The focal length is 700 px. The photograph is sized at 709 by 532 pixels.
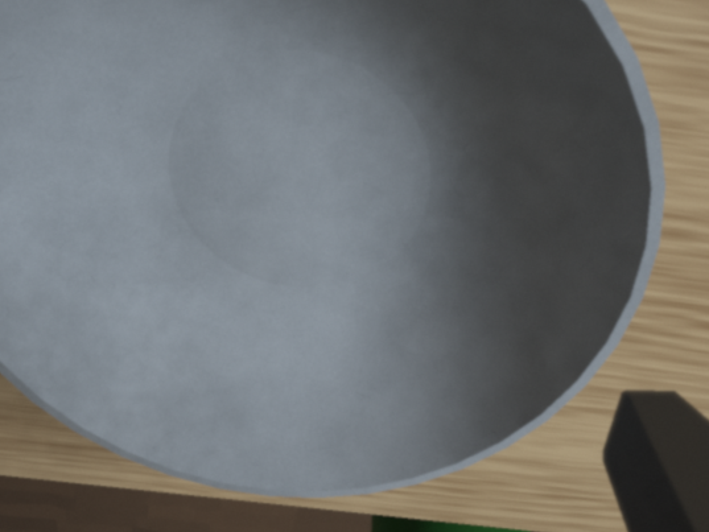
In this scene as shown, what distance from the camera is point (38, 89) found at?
6.67 inches

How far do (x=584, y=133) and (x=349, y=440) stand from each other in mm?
116

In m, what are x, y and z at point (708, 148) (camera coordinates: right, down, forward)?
(0.099, -0.033, 0.194)

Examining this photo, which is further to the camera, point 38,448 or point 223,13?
point 38,448

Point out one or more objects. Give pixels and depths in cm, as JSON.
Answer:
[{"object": "bowl", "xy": [293, 202], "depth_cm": 20.3}]

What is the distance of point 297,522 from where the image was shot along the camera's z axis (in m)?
1.263

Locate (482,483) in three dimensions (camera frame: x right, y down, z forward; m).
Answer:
(0.051, 0.086, 0.275)

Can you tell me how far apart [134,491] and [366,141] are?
119.0cm

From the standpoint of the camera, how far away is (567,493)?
277 millimetres

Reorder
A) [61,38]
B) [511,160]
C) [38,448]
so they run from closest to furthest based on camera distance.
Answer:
[61,38] → [511,160] → [38,448]

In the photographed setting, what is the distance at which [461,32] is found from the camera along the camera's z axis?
165 millimetres

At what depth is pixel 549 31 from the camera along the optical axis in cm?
14.7

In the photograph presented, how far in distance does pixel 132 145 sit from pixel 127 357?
0.208 ft

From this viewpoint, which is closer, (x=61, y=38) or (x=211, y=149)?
(x=61, y=38)

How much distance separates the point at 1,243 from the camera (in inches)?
7.21

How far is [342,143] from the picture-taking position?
0.192 metres

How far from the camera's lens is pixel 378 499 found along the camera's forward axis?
28.2 centimetres

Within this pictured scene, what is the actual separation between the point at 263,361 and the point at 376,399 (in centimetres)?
3.8
